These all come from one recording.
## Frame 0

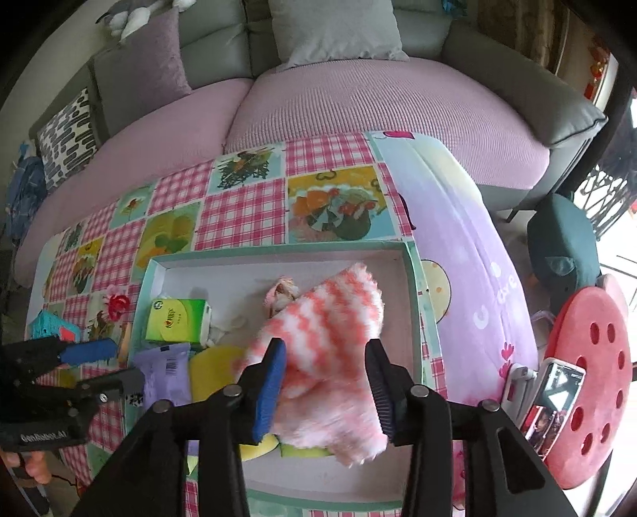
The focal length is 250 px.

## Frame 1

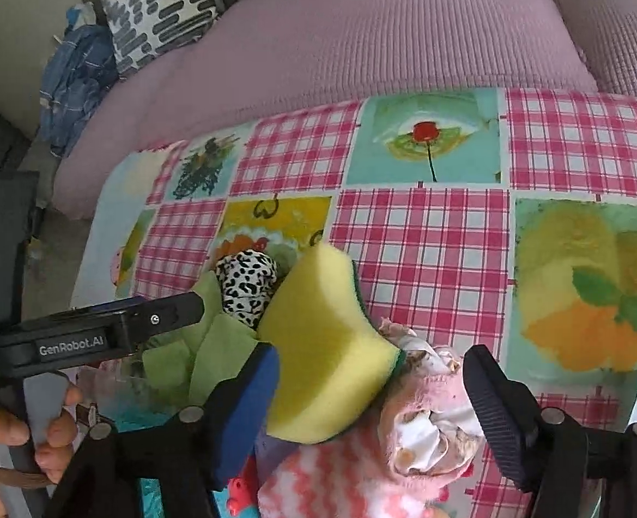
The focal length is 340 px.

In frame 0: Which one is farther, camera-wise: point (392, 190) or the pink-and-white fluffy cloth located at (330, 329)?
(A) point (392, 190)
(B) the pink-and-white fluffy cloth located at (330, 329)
A
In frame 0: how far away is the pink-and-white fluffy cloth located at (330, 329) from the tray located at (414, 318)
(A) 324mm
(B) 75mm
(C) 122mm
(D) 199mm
B
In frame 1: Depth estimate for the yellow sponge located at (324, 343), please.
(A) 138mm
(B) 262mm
A
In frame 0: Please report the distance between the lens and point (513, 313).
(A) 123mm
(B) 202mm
B
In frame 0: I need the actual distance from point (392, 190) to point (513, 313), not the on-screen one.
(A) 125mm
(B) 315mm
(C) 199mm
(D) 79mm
C
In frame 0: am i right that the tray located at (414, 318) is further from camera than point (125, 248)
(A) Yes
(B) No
B
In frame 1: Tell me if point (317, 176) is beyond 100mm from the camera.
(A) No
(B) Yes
B
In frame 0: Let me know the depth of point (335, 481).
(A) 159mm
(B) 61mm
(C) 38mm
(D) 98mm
A
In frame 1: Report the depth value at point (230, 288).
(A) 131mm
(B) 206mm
B
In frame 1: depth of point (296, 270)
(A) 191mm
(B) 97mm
A
